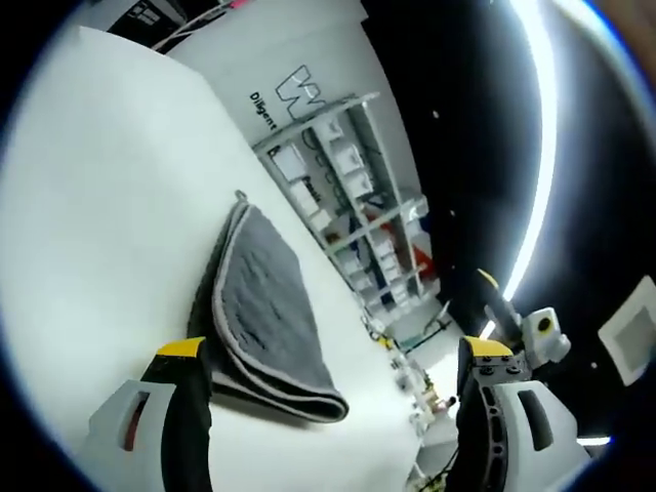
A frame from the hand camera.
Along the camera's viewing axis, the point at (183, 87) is 0.33 meters out.
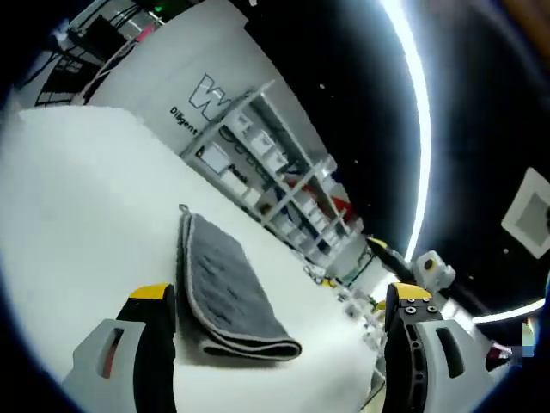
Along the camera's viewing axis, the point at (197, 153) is 2.19 meters out.
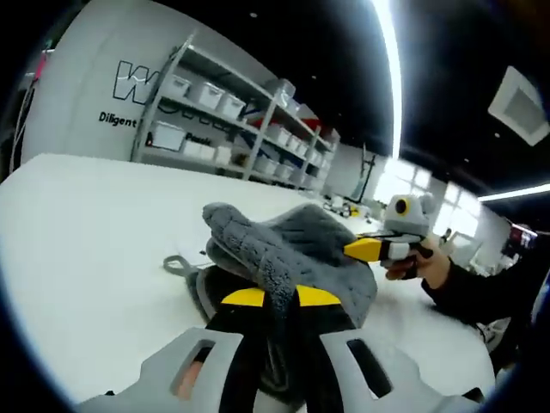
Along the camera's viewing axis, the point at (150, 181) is 0.42 meters out.
